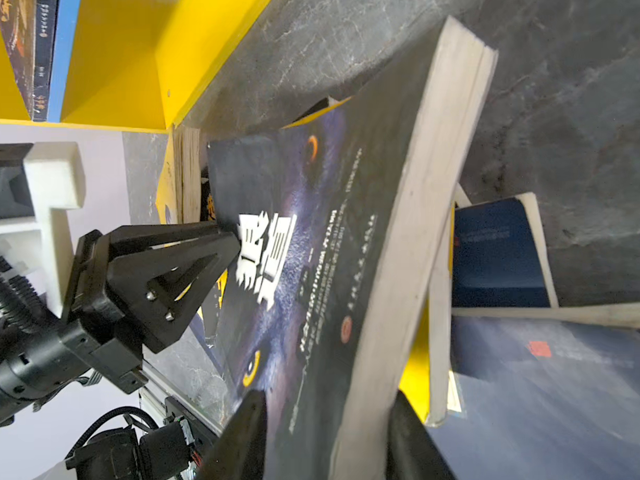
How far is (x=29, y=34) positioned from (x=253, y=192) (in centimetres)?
25.6

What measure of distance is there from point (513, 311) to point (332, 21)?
0.680 feet

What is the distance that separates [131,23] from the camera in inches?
18.21

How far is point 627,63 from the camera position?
0.414 feet

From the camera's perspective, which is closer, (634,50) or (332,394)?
(332,394)

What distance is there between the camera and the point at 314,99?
0.26 m

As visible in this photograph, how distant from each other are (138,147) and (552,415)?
0.70 m

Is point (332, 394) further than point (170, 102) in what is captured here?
No

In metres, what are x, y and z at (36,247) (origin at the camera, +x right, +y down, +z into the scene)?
(-0.158, 0.003, 0.197)

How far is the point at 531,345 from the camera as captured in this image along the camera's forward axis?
134 mm

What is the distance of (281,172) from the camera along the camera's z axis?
0.598 ft

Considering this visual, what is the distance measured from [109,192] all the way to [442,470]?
815 mm

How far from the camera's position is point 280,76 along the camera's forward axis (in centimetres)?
28.9

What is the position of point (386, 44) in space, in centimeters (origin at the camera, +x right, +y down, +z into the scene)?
(4.1, -11.3, 20.5)

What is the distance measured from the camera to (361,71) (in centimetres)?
22.3

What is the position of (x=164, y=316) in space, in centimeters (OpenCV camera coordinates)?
(-10.3, 4.7, 23.9)

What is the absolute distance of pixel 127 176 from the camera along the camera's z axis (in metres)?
0.73

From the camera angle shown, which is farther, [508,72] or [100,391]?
[100,391]

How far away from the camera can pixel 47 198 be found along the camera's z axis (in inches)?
7.28

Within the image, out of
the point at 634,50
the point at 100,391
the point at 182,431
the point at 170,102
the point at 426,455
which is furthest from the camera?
the point at 100,391

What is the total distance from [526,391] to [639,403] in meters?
0.03

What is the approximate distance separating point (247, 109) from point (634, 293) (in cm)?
31.0

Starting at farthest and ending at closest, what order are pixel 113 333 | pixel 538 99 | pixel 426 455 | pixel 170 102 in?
pixel 170 102
pixel 113 333
pixel 538 99
pixel 426 455
